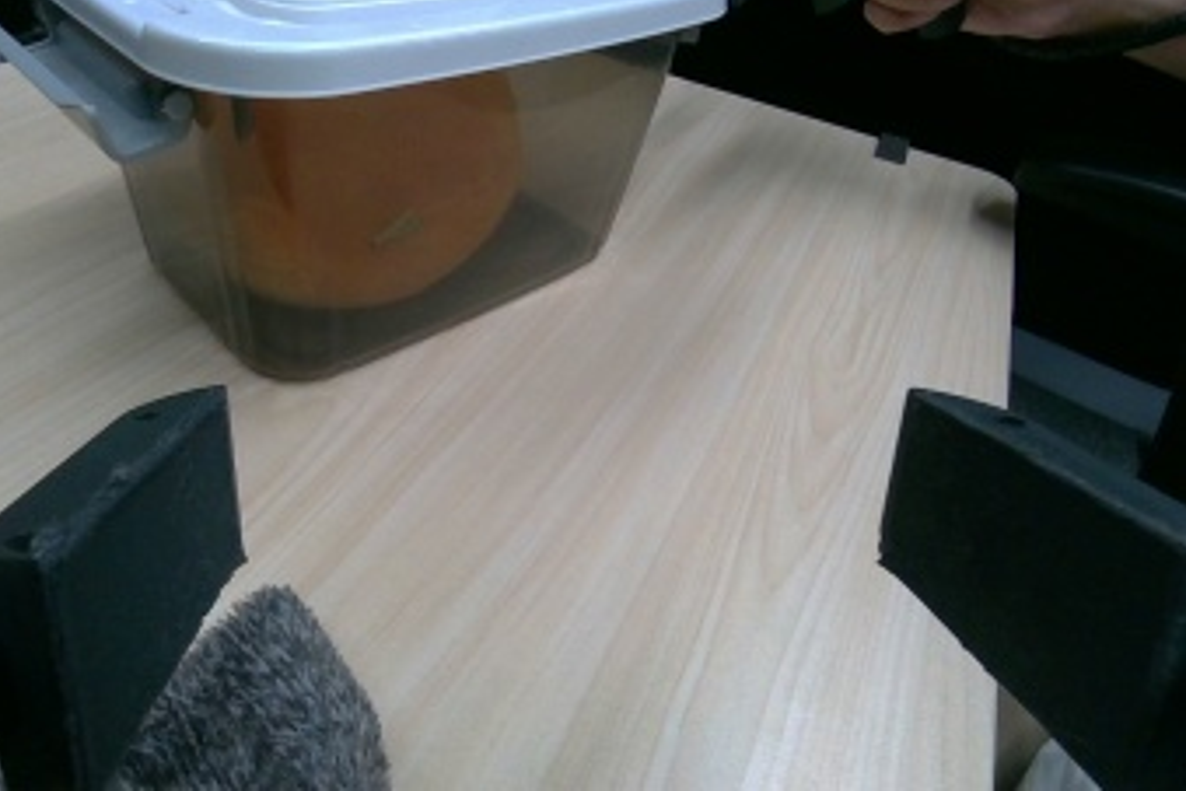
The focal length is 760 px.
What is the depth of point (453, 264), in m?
0.30
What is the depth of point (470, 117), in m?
0.26
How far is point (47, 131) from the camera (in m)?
0.42
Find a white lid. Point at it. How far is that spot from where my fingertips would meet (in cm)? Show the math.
Where the fingertips would meet: pixel (558, 421), depth: about 11.4 cm
White lid: pixel (239, 26), depth: about 19.9 cm
Forward = object depth - fingertip depth = 19.9 - 11.4 = 8.5 cm
Right of the fingertips: about -7.6 cm
Down from the fingertips: about -9.8 cm
Distance = sqrt(forward^2 + right^2 + down^2) = sqrt(8.5^2 + (-7.6)^2 + (-9.8)^2) = 15.0 cm
